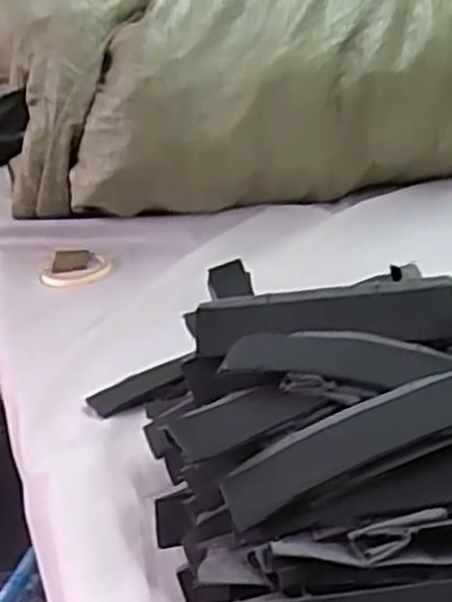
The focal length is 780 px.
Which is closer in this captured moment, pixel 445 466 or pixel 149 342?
pixel 445 466

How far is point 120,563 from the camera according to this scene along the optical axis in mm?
567

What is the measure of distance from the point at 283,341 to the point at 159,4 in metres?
0.741

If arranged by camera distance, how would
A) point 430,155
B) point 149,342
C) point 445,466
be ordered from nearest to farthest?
point 445,466, point 149,342, point 430,155

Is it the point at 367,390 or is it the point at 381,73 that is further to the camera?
the point at 381,73

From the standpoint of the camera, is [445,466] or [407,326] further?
[407,326]

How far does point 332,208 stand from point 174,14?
0.356m

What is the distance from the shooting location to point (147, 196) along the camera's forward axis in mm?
1101

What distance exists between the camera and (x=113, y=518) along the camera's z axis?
24.04 inches

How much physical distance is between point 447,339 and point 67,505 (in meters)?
0.342

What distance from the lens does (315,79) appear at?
3.520ft

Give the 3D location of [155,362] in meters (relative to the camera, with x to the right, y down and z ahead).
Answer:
(-0.071, 0.063, 0.795)

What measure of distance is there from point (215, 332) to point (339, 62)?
673 millimetres

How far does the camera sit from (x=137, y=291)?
98.3cm

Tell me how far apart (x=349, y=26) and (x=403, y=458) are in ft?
2.785

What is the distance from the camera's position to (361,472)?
0.450m

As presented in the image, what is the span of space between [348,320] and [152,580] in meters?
0.229

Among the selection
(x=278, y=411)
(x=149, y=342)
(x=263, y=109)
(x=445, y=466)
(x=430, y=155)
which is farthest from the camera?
(x=430, y=155)

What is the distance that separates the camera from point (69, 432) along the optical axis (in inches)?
29.36

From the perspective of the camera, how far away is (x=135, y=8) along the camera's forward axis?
121.0cm

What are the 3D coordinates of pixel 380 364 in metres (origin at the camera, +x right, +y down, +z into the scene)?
(0.101, 0.042, 0.507)

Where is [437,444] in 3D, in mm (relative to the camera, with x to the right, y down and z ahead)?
(124, 84, 448)

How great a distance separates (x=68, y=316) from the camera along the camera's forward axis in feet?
3.172
